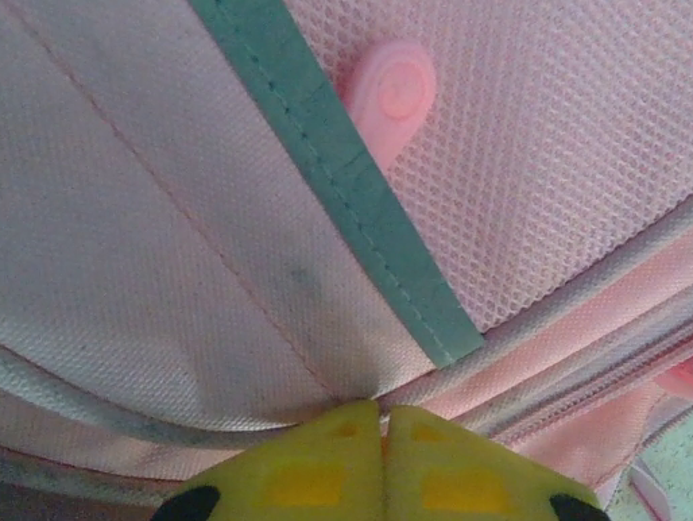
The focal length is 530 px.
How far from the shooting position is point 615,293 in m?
0.095

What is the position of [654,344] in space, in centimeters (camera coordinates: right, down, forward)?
(6.6, 1.8, 10.8)

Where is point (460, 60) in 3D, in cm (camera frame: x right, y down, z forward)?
(1.6, -2.8, 7.0)

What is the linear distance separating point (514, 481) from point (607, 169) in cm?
5.0

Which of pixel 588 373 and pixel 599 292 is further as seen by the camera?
pixel 588 373

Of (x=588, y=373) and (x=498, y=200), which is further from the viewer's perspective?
(x=588, y=373)

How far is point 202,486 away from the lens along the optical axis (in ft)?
0.218

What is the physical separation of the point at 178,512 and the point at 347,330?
3.6 centimetres

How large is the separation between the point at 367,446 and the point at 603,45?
0.067 meters

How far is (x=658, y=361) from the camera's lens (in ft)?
0.356

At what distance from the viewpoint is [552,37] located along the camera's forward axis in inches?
2.77

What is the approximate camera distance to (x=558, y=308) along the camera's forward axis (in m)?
0.091

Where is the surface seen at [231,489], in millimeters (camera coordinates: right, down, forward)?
(-14, 28, 66)

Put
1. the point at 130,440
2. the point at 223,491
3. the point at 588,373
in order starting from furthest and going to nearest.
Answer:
the point at 588,373
the point at 130,440
the point at 223,491

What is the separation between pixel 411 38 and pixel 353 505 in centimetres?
5.9

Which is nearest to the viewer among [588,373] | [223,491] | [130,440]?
[223,491]

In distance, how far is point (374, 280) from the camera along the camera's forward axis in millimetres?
81

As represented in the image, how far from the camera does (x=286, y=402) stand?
0.302ft

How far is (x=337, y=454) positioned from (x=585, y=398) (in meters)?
0.066

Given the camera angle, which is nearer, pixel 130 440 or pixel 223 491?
pixel 223 491

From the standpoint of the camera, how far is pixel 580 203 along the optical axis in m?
0.083

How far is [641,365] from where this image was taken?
109 mm
